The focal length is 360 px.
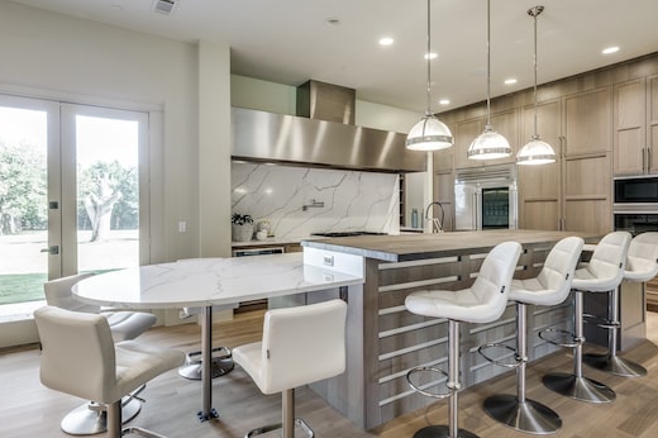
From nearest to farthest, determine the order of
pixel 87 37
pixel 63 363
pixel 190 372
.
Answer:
1. pixel 63 363
2. pixel 190 372
3. pixel 87 37

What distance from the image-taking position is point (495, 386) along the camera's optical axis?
261 cm

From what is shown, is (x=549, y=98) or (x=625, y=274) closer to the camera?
(x=625, y=274)

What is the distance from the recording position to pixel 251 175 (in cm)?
472

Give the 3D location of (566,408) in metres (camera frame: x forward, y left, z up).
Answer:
(2.36, -1.50, -1.20)

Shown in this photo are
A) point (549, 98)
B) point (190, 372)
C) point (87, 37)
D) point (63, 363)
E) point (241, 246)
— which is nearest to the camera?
point (63, 363)

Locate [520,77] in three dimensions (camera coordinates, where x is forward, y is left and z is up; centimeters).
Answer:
(497, -261, 194)

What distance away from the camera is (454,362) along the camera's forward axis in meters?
1.90

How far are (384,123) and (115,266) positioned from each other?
4.67 m

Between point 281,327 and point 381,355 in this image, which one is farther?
point 381,355

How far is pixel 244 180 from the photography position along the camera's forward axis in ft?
15.4

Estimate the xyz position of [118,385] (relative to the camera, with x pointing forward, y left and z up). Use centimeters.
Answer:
(143, 86, -68)

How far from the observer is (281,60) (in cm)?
421

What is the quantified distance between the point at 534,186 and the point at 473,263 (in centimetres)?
357

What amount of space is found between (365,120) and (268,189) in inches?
87.4

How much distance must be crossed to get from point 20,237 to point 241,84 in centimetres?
299

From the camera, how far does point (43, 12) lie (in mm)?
3070

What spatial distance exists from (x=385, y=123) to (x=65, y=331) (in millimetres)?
5720

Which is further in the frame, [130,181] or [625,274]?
[130,181]

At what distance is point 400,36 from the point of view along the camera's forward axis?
12.0 feet

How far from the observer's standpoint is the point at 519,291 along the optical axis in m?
2.17

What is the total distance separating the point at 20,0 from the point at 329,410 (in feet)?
13.6

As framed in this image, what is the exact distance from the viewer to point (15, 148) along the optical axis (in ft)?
10.1
